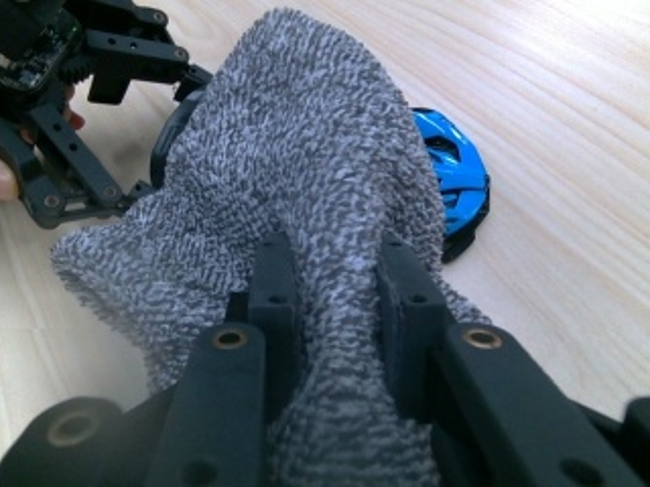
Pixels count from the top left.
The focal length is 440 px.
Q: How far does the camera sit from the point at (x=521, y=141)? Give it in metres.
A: About 0.224 metres.
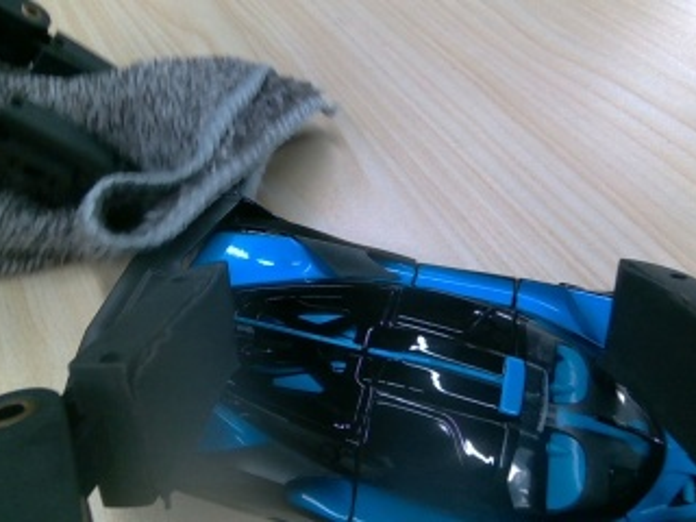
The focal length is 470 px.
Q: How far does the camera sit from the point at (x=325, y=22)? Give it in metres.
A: About 0.225 metres.
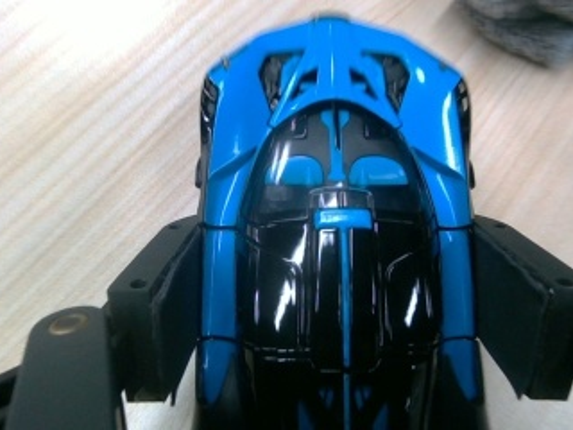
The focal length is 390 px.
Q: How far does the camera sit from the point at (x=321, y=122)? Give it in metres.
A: About 0.084 metres.
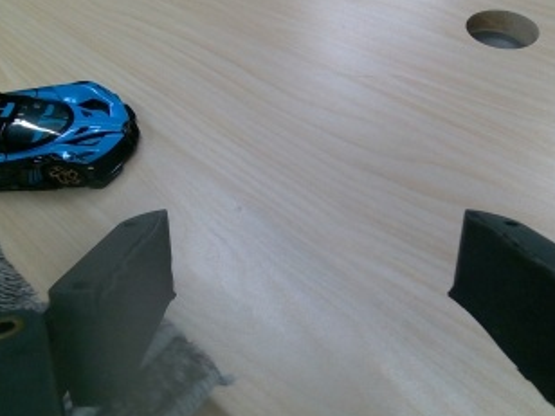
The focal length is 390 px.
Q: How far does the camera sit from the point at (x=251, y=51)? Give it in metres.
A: About 0.289 metres.
